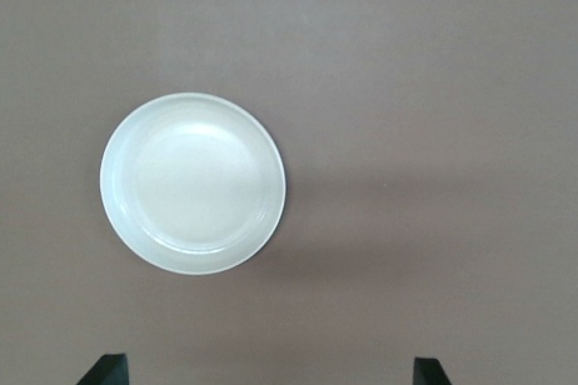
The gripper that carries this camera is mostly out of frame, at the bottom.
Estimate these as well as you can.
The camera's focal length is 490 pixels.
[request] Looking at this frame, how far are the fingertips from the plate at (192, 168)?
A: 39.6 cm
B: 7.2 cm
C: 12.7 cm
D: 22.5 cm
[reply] A
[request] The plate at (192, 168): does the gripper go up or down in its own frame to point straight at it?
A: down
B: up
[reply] B
